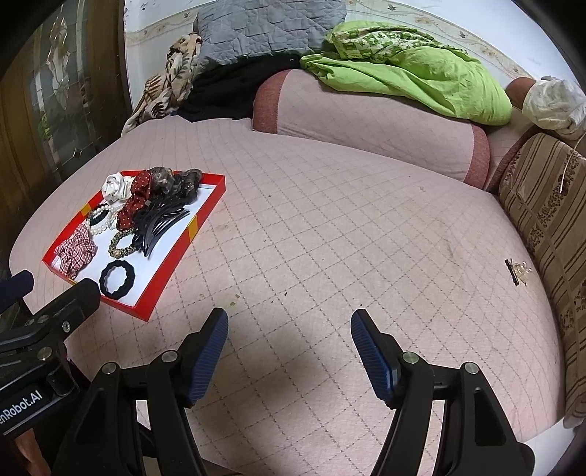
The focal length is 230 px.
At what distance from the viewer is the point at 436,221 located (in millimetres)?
364

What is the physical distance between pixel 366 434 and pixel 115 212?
0.481 metres

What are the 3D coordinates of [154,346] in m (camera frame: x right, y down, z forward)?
(-0.140, 0.097, 0.189)

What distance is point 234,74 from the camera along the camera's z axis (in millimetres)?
585

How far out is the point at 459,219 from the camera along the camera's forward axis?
37.5cm

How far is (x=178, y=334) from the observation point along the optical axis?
7.93 inches

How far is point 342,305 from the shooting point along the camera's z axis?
9.58 inches

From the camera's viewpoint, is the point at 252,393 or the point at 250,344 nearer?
the point at 252,393

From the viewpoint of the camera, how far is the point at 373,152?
58.9cm

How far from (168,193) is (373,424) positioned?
0.387 meters

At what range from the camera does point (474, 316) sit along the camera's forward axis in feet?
0.745

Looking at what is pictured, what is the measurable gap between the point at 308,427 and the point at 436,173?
2.259ft

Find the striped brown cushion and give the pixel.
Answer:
[549,219]

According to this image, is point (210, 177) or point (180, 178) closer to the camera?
point (180, 178)

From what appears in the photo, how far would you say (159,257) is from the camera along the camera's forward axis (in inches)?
10.24

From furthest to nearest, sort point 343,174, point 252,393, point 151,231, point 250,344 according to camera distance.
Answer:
point 343,174 > point 151,231 > point 250,344 > point 252,393

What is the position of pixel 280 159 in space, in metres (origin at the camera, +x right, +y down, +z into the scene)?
(-0.019, -0.208, 0.472)

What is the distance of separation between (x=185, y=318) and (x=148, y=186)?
0.205 meters
